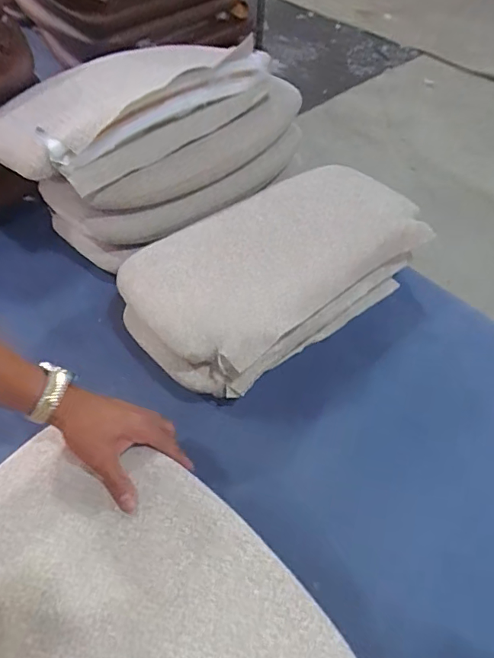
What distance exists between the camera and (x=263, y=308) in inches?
23.55

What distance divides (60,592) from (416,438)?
44.6 cm

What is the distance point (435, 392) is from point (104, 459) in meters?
0.450

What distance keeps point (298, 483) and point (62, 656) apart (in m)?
0.295

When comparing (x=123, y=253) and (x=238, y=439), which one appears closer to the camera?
(x=238, y=439)

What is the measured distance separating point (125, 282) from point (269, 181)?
0.349 meters

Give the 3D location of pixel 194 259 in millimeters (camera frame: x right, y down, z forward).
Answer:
(-70, -93, 652)

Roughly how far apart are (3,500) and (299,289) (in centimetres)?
41.6

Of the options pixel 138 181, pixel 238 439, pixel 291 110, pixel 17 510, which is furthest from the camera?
pixel 291 110

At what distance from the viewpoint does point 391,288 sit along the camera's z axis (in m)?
0.798

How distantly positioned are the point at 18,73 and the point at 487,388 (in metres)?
0.840

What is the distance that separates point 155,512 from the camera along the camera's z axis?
19.20 inches

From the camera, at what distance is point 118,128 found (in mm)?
708

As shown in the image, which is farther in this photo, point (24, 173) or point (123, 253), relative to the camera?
point (123, 253)

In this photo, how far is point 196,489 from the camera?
50.6 centimetres

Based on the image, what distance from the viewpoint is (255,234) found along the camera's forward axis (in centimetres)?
69.2

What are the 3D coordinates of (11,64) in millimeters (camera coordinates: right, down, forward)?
(-363, -409, 753)

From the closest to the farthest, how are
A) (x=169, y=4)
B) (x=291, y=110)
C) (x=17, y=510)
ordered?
(x=17, y=510), (x=291, y=110), (x=169, y=4)

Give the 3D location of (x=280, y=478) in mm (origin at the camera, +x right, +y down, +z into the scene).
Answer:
(40, 181, 589)

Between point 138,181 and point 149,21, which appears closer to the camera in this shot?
point 138,181

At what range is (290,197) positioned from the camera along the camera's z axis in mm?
769

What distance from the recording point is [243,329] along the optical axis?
1.909ft

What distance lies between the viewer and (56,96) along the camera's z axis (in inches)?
27.76
